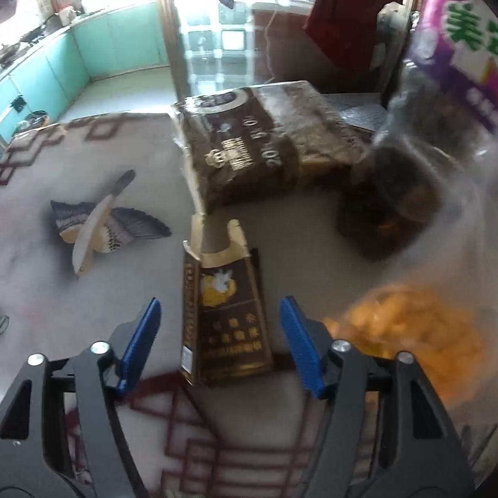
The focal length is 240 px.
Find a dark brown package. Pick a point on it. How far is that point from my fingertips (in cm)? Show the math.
Where the fingertips would meet: pixel (223, 305), depth ≈ 12.9 cm
Dark brown package: pixel (225, 343), depth ≈ 10.9 cm
Forward = object depth - fingertip depth = 10.9 - 12.9 = -2.0 cm
Right of the fingertips ≈ 0.1 cm
Down from the fingertips ≈ 1.5 cm
Straight-line distance = sqrt(forward^2 + right^2 + down^2) = sqrt((-2.0)^2 + 0.1^2 + 1.5^2) = 2.5 cm
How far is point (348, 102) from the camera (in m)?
0.45
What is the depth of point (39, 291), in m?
0.15
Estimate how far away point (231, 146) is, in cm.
14.7
